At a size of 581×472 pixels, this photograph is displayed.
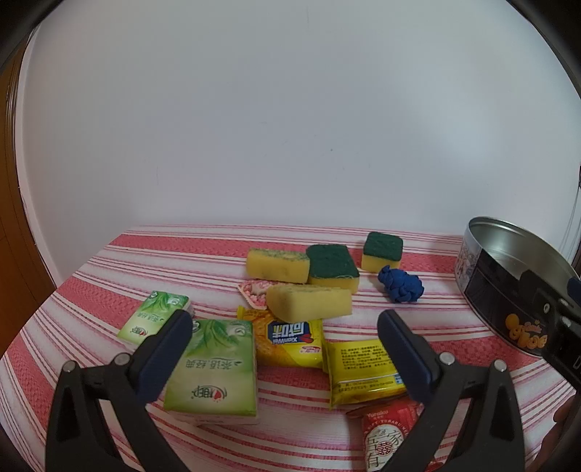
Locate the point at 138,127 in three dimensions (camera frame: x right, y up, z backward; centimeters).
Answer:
(-32.4, 26.1, -36.3)

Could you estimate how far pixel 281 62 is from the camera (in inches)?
10.80

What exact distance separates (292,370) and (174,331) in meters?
0.110

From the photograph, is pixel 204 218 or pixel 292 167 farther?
pixel 204 218

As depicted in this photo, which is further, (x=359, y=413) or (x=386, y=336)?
(x=359, y=413)

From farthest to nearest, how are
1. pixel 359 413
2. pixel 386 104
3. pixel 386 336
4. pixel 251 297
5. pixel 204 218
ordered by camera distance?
pixel 204 218 → pixel 386 104 → pixel 251 297 → pixel 359 413 → pixel 386 336

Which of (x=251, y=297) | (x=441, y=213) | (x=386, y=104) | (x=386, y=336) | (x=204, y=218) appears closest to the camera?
(x=386, y=336)

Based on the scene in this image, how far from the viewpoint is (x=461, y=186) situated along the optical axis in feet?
1.025

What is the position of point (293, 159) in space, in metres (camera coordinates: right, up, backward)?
(0.013, 0.146, -0.357)

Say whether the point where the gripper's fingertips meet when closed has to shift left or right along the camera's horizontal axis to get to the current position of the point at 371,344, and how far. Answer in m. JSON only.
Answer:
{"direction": "right", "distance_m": 0.068}

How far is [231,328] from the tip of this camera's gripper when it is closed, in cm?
4.2

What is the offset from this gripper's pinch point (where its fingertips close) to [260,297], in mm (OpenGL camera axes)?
(-23, -14, -75)

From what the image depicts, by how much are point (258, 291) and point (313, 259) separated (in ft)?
0.244

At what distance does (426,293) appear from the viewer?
0.218m

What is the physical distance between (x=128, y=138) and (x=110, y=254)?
0.271 meters

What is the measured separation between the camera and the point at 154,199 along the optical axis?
44.1cm

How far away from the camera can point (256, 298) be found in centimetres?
20.6

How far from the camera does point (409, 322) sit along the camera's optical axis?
0.186 meters

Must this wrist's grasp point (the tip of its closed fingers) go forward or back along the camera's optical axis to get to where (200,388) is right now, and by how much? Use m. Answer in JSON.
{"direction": "back", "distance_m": 0.031}

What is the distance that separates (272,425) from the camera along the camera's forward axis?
0.116 meters

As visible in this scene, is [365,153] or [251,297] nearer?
[251,297]

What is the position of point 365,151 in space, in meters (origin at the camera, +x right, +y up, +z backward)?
(0.132, 0.156, -0.328)

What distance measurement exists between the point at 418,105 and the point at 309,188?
0.820 ft

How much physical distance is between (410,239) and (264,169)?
278mm

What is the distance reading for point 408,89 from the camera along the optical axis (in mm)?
257

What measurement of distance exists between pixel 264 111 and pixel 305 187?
15.1 centimetres

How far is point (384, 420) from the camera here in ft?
0.328
